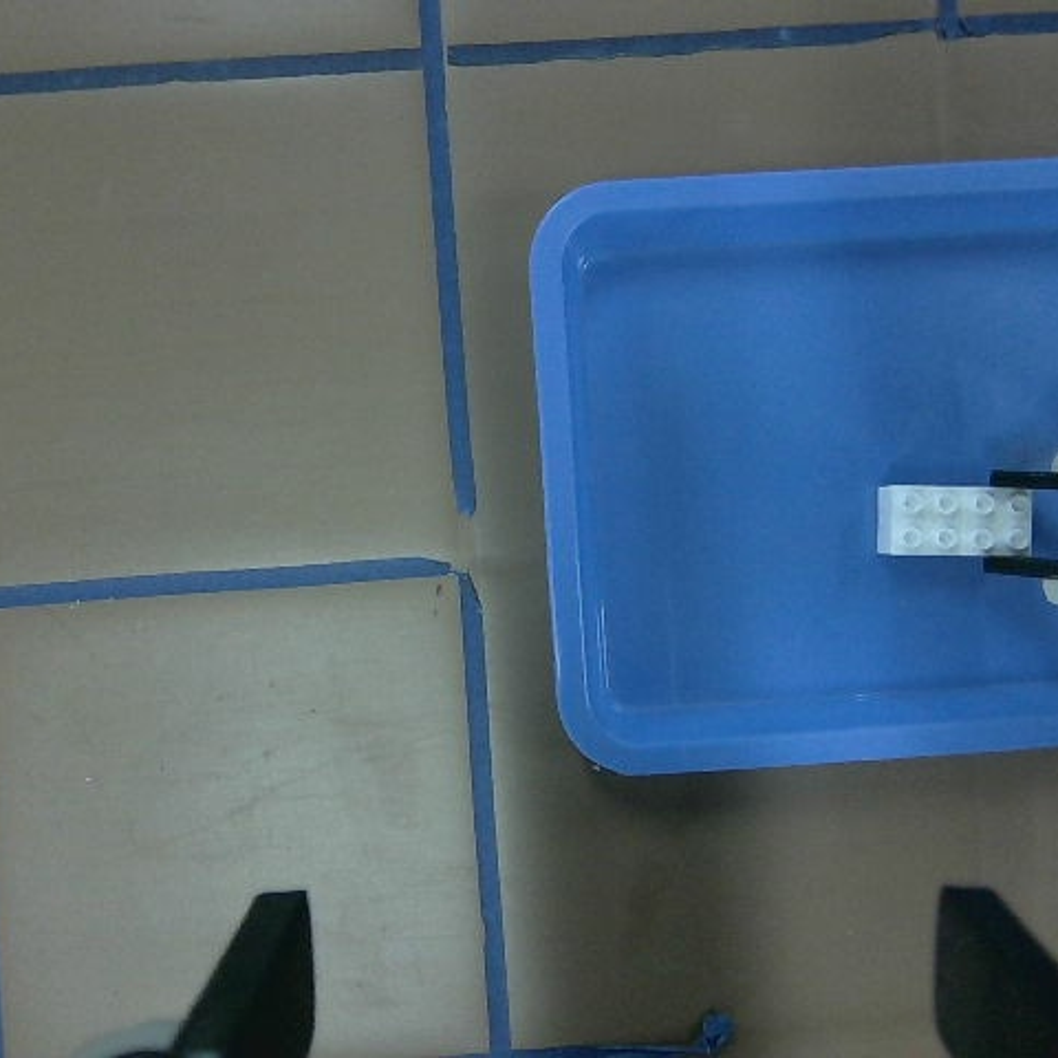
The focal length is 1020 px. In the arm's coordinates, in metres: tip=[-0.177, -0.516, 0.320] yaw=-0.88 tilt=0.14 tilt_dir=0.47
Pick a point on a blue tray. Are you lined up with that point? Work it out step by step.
Blue tray: pixel (768, 347)
Spot straight below the gripper: (563, 680)
Offset right in the image ≈ 0.102 m
Offset up in the image ≈ 0.155 m
Image right, in the arm's axes = (cos(yaw), sin(yaw)) = (cos(-0.88), sin(-0.88)) = (0.637, -0.771)
Image up, in the arm's axes = (-sin(yaw), cos(yaw)) = (0.771, 0.637)
Move = offset right × image right + offset up × image up = 0.102 × (0.637, -0.771) + 0.155 × (0.771, 0.637) = (0.184, 0.020) m
New position = tip + move = (-0.177, -0.516) + (0.184, 0.020) = (0.007, -0.496) m
Length of the move = √(0.184² + 0.020²) = 0.185 m
Lined up (within 0.02 m)? 0.185 ≥ 0.02, so no
